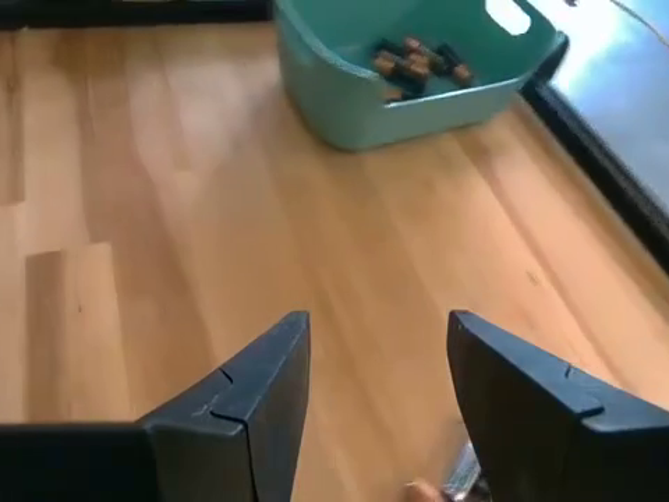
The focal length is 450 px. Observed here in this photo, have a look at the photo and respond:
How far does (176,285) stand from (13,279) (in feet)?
0.28

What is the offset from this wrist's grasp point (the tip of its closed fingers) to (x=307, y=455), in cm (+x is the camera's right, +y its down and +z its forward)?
(-2.6, 8.1, 11.0)

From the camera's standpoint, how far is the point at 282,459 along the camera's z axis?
0.253 feet

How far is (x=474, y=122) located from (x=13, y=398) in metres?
0.36

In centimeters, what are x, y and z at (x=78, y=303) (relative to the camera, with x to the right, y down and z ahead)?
(-13.7, 2.8, 24.3)

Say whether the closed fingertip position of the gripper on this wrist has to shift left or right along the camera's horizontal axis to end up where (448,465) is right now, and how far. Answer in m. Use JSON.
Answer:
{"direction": "right", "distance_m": 0.045}

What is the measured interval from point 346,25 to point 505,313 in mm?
277

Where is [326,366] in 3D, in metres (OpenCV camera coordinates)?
(-0.004, 0.063, 0.246)

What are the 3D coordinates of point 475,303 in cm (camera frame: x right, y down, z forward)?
(9.0, 3.3, 28.5)

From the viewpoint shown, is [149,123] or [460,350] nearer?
[460,350]

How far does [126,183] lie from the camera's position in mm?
292

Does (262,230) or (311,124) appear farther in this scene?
(311,124)

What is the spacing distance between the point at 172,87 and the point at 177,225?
134mm

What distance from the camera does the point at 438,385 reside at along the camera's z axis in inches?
9.85

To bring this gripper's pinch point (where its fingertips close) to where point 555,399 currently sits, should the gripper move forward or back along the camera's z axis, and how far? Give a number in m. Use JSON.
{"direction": "back", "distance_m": 0.046}

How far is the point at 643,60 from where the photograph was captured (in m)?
2.26

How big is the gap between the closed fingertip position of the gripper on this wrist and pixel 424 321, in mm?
170

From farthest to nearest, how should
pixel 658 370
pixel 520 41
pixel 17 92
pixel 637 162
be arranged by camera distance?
pixel 637 162 > pixel 520 41 > pixel 17 92 > pixel 658 370

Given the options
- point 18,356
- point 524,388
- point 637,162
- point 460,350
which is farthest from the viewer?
point 637,162

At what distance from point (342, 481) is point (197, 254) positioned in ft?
0.49

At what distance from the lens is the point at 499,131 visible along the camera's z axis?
386mm

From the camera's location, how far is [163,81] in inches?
13.82

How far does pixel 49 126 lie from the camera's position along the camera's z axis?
0.31m

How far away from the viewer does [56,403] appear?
0.21 m

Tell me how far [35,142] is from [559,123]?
405mm

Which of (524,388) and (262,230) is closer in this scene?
(524,388)

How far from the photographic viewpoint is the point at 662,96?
209.1 centimetres
